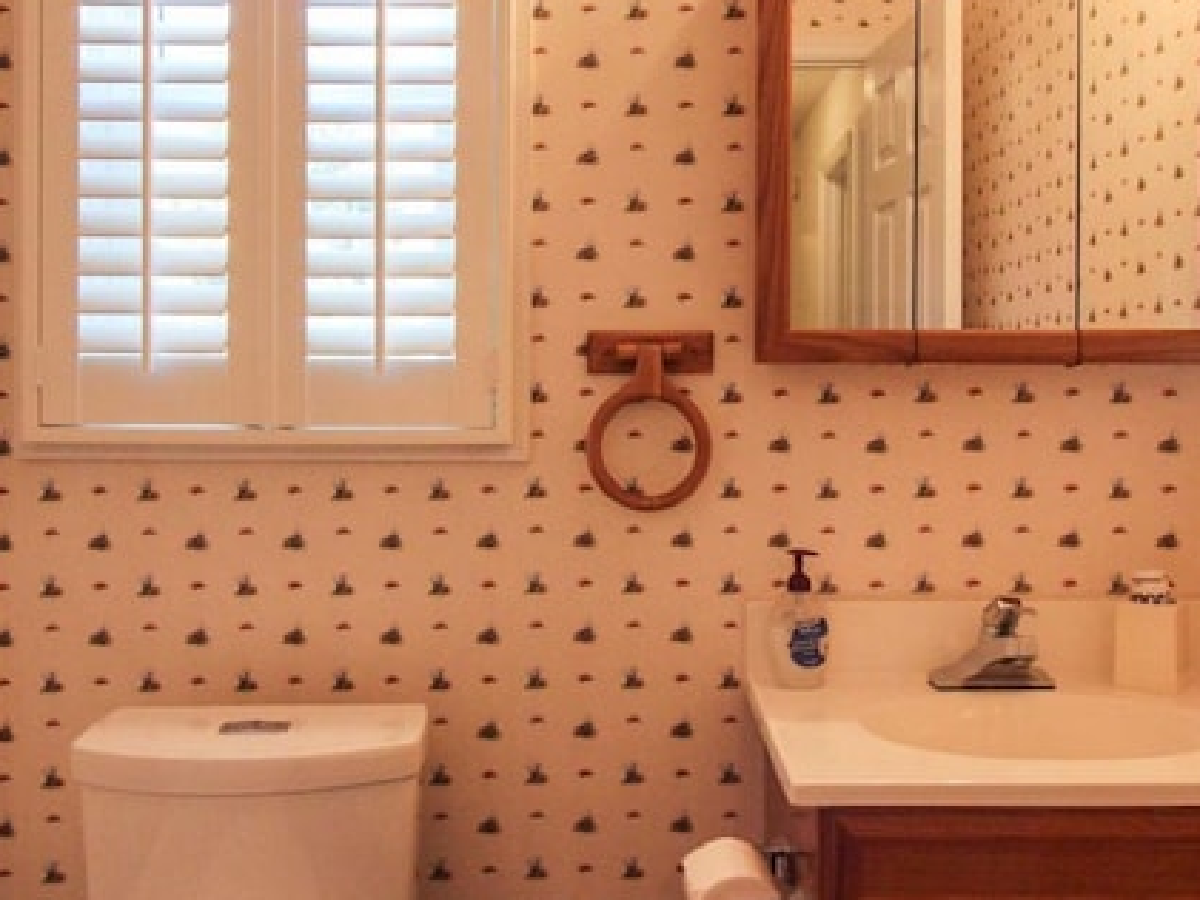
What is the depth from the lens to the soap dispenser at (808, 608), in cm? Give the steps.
Opposite edges: (806, 549), (805, 685)
Actual size across the line of sight ~ 19.3 cm
Size in pixels = sqrt((806 - 805)**2 + (685 - 549)**2) = 136 px
Focal length ~ 1290 px
Distance = focal length * actual size / size in pixels = 1290 * 19.3 / 136 = 183.1 cm
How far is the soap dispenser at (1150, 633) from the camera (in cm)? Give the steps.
Opposite edges: (1146, 572), (1146, 692)
Actual size across the line of sight ~ 16.9 cm
Size in pixels = 692 - 572 = 120 px
Distance = focal length * actual size / size in pixels = 1290 * 16.9 / 120 = 181.7 cm
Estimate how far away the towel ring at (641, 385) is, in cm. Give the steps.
Opposite edges: (648, 330), (648, 513)
Actual size across the line of sight ~ 26.7 cm
Size in pixels = 513 - 330 = 183 px
Distance = focal length * actual size / size in pixels = 1290 * 26.7 / 183 = 188.2 cm
